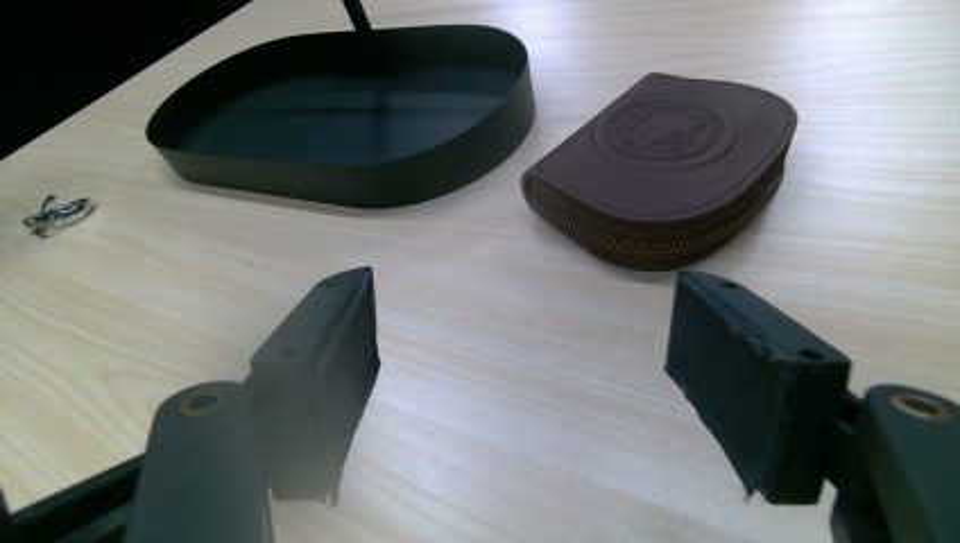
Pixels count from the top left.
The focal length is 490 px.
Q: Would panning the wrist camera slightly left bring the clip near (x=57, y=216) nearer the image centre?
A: Yes
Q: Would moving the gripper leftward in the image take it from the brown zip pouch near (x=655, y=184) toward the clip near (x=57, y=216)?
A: Yes
